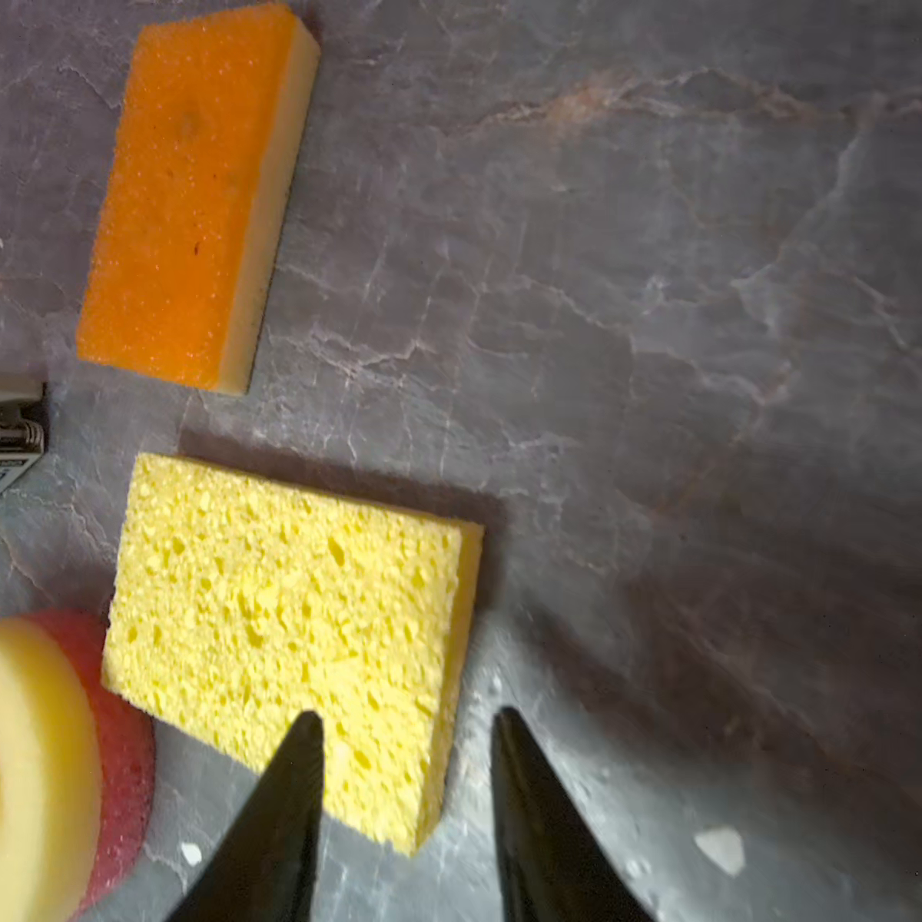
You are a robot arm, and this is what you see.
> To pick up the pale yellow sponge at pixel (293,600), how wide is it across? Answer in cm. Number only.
7.6
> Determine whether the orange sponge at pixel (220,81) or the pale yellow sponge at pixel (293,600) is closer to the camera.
pale yellow sponge
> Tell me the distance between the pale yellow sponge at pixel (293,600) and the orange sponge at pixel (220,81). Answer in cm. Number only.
15.6
